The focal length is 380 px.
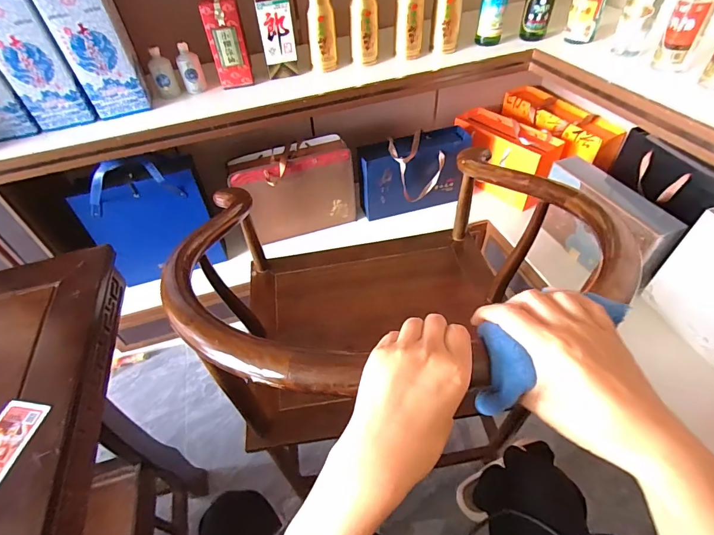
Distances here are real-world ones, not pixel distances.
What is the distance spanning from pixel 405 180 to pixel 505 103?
550 millimetres

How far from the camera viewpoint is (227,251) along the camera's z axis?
125.8 cm

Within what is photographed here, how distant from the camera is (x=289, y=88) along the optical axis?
100.7cm

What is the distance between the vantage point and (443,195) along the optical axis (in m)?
1.300

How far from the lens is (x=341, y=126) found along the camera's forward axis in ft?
4.472

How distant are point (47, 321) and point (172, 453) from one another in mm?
495

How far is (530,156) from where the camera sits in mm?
1221

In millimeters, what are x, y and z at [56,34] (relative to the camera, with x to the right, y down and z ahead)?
(-633, -489, 742)

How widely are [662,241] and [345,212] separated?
861mm

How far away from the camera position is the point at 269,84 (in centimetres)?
97.6

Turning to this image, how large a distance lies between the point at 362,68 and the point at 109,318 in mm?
865

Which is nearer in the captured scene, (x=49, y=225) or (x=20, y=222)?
(x=20, y=222)

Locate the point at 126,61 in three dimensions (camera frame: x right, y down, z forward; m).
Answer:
(-0.530, -0.471, 0.821)

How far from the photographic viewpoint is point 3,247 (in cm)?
101.5

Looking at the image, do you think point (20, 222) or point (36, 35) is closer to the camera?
point (36, 35)

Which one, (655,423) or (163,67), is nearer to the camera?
(655,423)

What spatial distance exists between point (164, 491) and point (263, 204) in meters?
0.785

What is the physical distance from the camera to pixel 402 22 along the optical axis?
3.157ft

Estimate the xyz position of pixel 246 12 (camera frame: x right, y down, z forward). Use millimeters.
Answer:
(-305, -695, 996)

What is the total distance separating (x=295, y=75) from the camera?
995 mm

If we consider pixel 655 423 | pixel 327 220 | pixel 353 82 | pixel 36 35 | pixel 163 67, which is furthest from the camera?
pixel 327 220

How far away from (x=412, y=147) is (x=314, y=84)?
373 mm

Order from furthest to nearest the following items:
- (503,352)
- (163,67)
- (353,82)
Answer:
(353,82) → (163,67) → (503,352)
